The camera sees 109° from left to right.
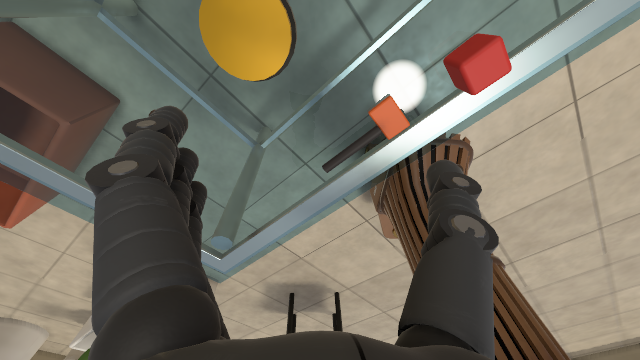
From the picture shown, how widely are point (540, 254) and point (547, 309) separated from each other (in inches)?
43.49

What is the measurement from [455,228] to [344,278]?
203.0 centimetres

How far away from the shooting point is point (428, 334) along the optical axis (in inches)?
2.30

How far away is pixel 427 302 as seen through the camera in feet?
0.214

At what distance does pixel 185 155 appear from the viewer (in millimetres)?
122

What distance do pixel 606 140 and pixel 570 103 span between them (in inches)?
15.04

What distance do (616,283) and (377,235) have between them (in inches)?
94.51

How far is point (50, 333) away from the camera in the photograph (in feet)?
7.875

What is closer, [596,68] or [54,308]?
[596,68]

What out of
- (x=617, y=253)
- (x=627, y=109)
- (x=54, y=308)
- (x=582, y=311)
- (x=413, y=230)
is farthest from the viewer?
(x=582, y=311)

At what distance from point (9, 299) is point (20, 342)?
1.710 ft

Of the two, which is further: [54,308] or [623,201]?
[54,308]

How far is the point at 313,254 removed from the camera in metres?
1.742

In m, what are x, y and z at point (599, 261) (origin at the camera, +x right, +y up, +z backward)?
(2.286, -0.667, -1.891)

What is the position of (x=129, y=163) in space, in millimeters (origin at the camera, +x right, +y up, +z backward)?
(-57, 5, -69)

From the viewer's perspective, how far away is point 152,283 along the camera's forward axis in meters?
0.041

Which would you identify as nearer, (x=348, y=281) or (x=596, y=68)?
(x=596, y=68)

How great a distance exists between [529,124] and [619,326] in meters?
3.444

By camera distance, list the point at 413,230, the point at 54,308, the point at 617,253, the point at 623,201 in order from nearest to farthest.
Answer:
the point at 413,230
the point at 623,201
the point at 617,253
the point at 54,308

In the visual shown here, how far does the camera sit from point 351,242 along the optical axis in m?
1.671

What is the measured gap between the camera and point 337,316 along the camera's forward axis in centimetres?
189.9

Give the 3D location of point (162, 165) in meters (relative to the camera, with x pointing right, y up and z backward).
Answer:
(-0.053, 0.005, -0.078)

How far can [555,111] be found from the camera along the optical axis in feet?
3.715
